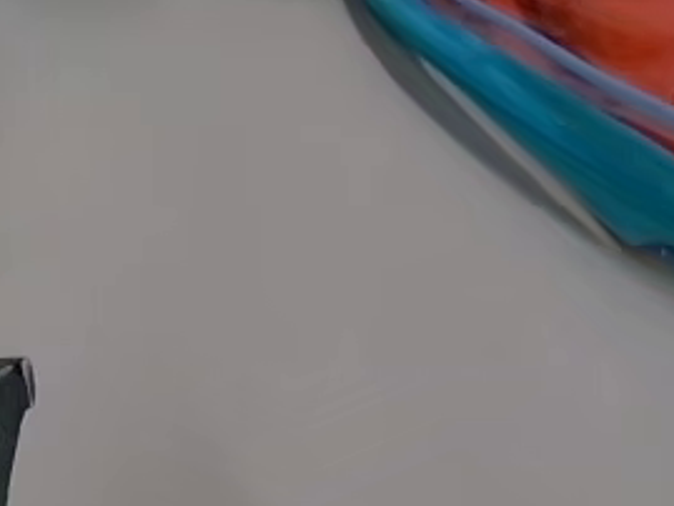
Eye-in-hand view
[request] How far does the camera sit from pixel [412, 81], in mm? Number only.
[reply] 315
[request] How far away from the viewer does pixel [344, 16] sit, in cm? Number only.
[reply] 34
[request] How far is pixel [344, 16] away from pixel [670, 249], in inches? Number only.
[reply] 5
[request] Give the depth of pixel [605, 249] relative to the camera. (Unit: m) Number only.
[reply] 0.27
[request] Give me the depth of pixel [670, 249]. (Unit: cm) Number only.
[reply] 27
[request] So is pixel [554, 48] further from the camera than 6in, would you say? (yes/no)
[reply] Yes
